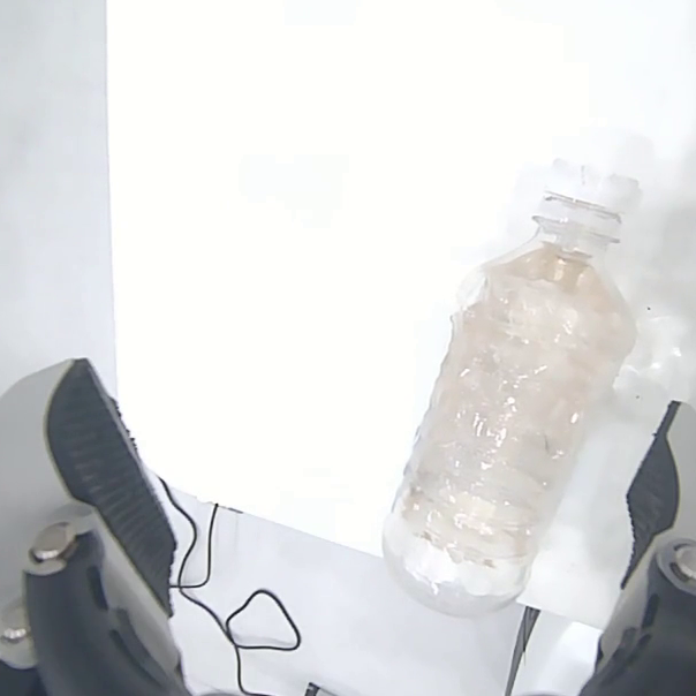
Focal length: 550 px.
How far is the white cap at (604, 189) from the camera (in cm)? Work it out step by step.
True size ≈ 3.7 cm
Edges: (547, 175), (639, 199)
Size in the image = √((639 − 547)² + (199 − 175)²) = 95 px
Depth = focal length × true size / size in the image = 550 × 3.7 / 95 = 21.4 cm
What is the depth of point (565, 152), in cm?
21.6
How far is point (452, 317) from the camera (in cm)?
25.3
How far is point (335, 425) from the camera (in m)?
0.289
